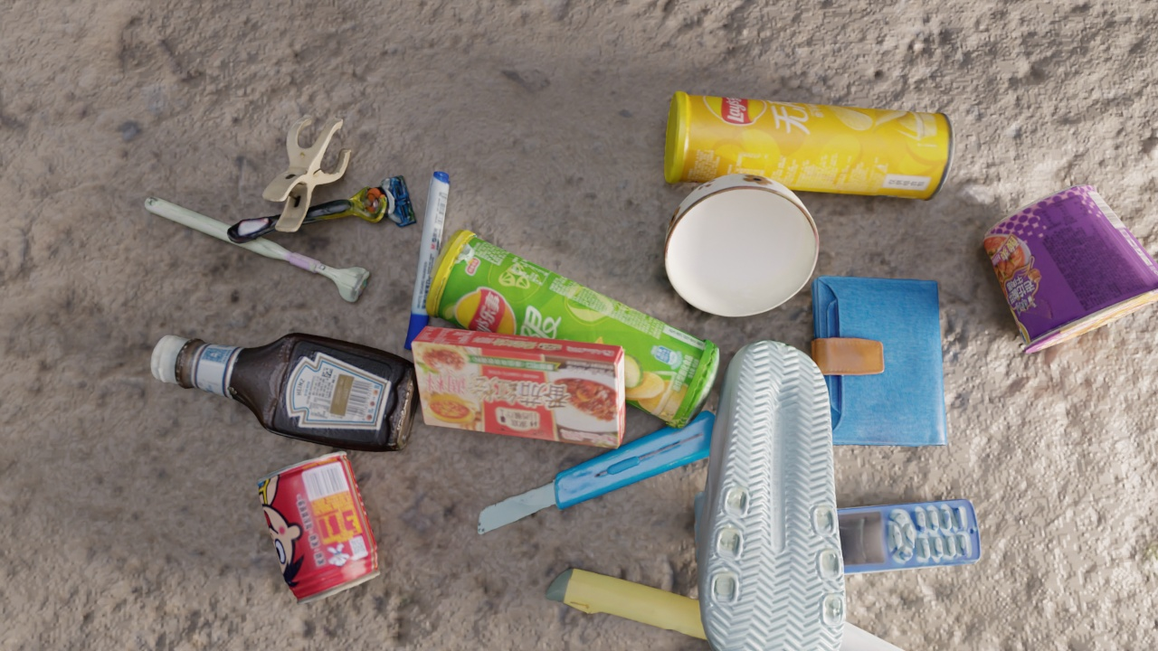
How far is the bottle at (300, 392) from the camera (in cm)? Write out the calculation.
Edge pixels: (151, 353), (415, 411)
True span parallel to the image plane ≈ 20.3 cm
Span in the image = √((415 − 151)² + (411 − 353)²) = 270 px
Focal length ≈ 830 px
Depth = focal length × true span / span in the image = 830 × 20.3 / 270 = 62.4 cm
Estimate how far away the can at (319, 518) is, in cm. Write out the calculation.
Edge pixels: (299, 462), (339, 592)
True span parallel to the image plane ≈ 9.8 cm
Span in the image = √((339 − 299)² + (592 − 462)²) = 136 px
Depth = focal length × true span / span in the image = 830 × 9.8 / 136 = 59.8 cm
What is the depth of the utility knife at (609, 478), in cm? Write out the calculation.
Edge pixels: (477, 530), (712, 430)
True span parallel to the image plane ≈ 19.5 cm
Span in the image = √((712 − 477)² + (530 − 430)²) = 255 px
Depth = focal length × true span / span in the image = 830 × 19.5 / 255 = 63.5 cm
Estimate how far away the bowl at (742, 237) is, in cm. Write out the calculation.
Edge pixels: (664, 244), (819, 244)
True span parallel to the image plane ≈ 11.9 cm
Span in the image = 819 − 664 = 155 px
Depth = focal length × true span / span in the image = 830 × 11.9 / 155 = 63.7 cm
